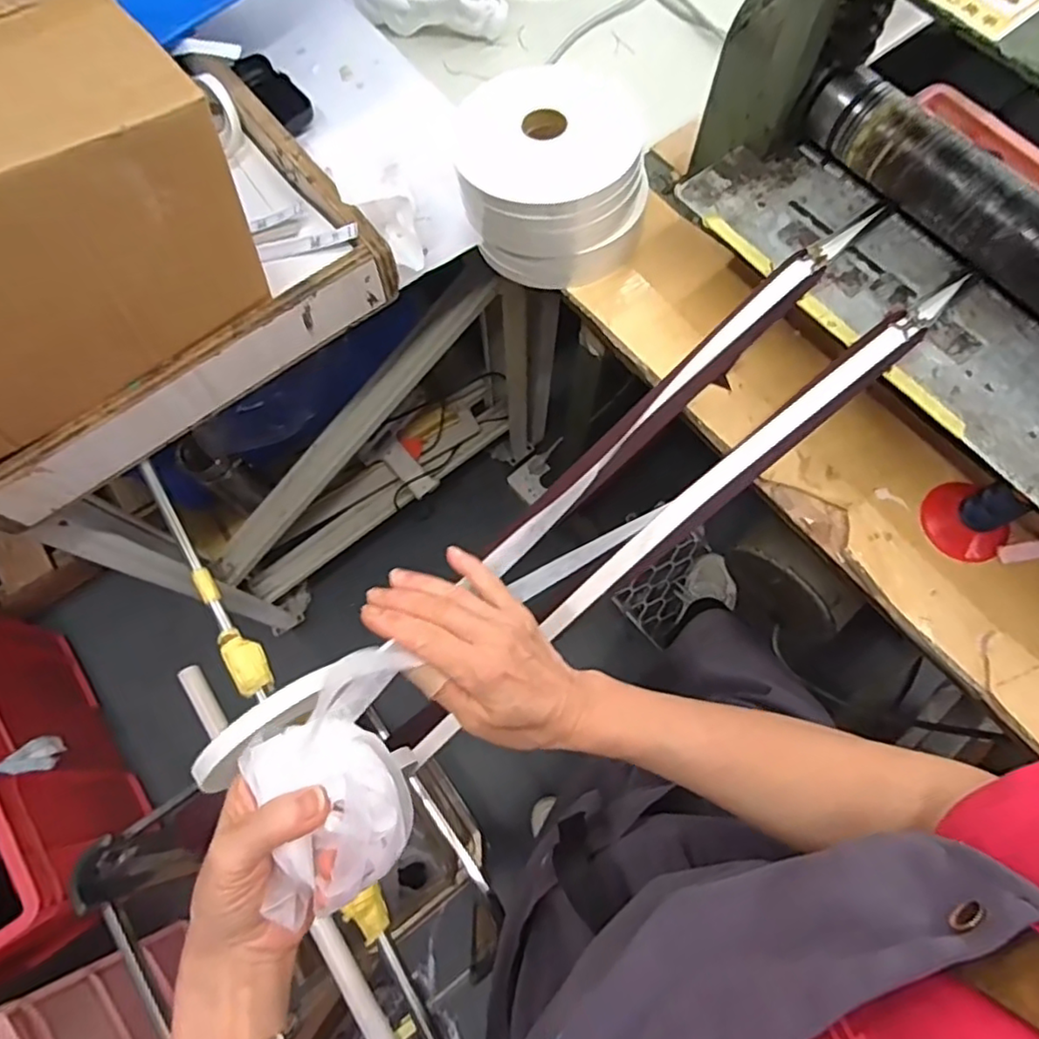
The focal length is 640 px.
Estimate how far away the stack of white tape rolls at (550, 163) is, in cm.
58.8
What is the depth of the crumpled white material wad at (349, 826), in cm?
29.9
